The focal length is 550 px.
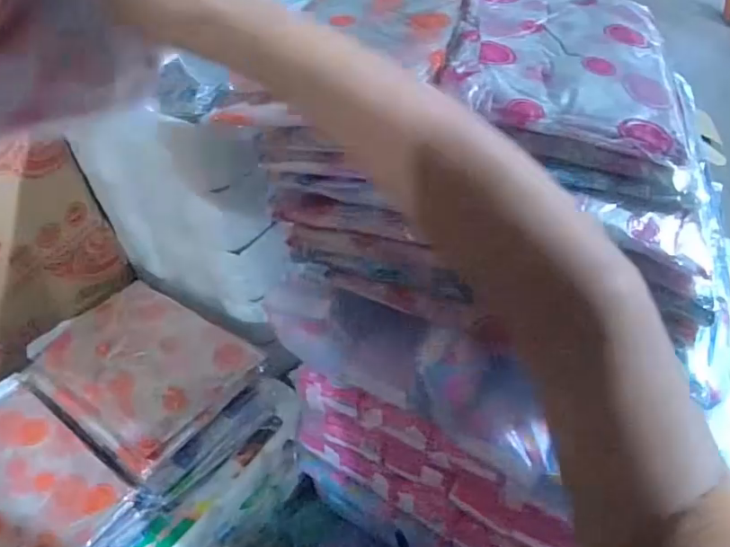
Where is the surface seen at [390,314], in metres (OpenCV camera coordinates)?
(0.023, 0.036, 0.506)

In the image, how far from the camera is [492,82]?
0.404 metres

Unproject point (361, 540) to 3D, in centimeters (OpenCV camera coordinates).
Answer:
(1.2, 36.4, 71.0)

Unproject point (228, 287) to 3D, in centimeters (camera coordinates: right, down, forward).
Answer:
(-18.0, 1.9, 71.7)

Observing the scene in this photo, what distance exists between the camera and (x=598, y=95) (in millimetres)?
387

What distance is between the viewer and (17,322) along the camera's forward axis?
74.3 centimetres

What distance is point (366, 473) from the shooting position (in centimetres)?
62.4

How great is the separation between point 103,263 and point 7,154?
262 millimetres

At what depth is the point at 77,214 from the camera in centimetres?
78.3

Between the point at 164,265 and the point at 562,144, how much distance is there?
1.991 feet

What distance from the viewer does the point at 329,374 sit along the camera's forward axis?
565 millimetres

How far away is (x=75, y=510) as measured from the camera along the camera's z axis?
1.740 ft

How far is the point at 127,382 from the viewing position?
63.4 cm

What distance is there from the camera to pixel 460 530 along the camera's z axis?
1.834 ft
